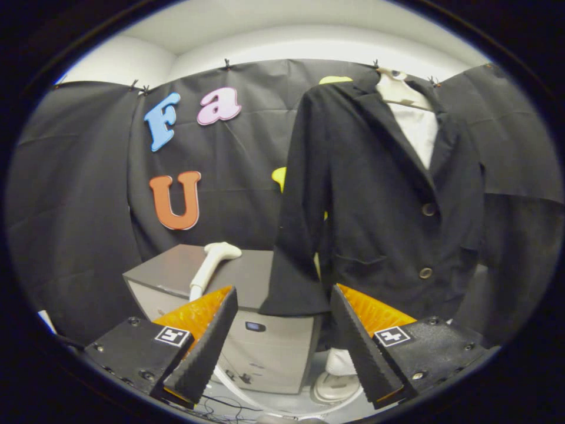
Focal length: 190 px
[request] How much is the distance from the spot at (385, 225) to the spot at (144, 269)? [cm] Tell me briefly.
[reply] Best guess: 62 cm.
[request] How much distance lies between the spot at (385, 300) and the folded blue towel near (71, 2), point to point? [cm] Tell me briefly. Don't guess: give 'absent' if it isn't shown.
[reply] absent
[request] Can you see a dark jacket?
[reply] Yes
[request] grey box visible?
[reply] Yes
